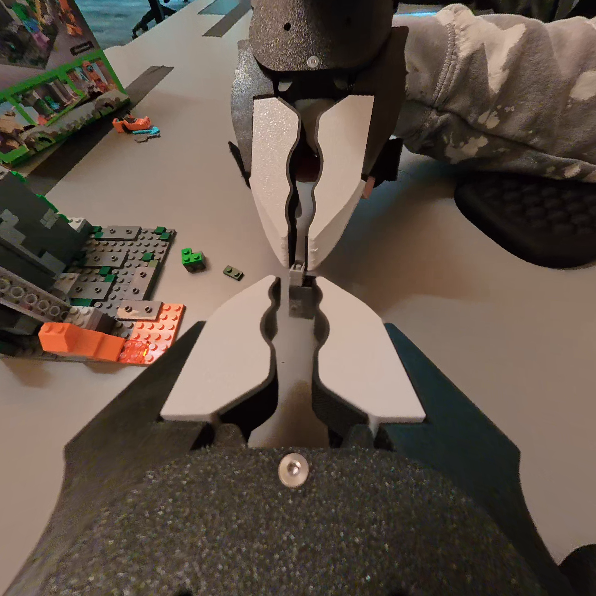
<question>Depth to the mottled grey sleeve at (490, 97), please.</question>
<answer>7.4 inches</answer>
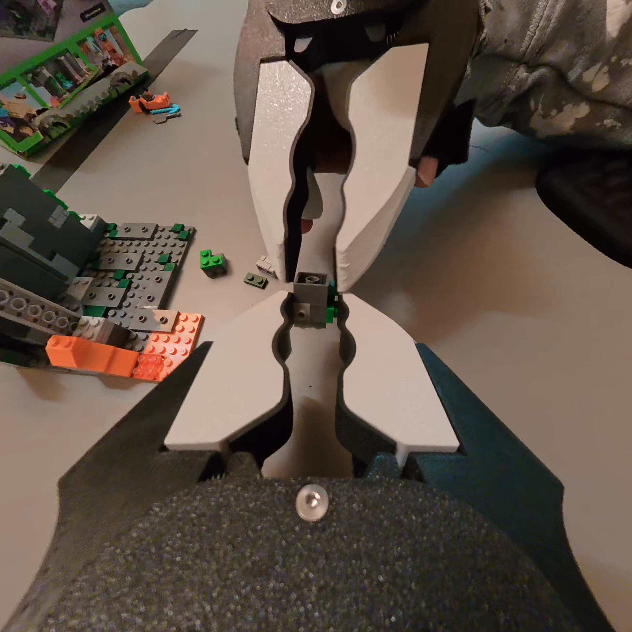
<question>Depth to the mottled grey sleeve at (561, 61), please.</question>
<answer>6.3 inches</answer>
